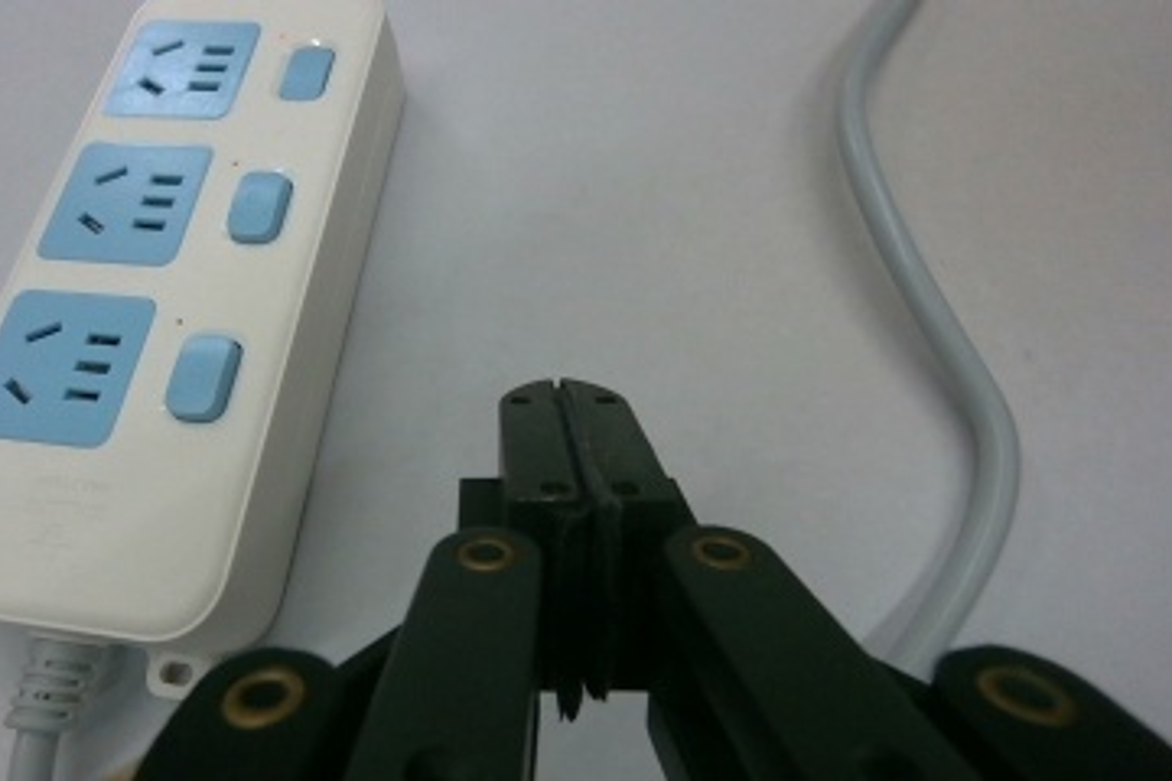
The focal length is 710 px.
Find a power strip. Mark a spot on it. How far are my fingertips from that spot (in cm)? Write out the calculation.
Where the fingertips would meet: pixel (561, 437), depth ≈ 11.4 cm
Power strip: pixel (96, 525), depth ≈ 13.2 cm
Forward = object depth − fingertip depth = 13.2 − 11.4 = 1.8 cm
Right of the fingertips ≈ -8.6 cm
Down from the fingertips ≈ 1.8 cm
Total distance = √(forward² + right² + down²) = √(1.8² + (-8.6)² + 1.8²) = 9.0 cm
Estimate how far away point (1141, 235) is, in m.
0.176
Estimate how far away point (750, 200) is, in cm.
18.5
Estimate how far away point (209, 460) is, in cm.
13.5
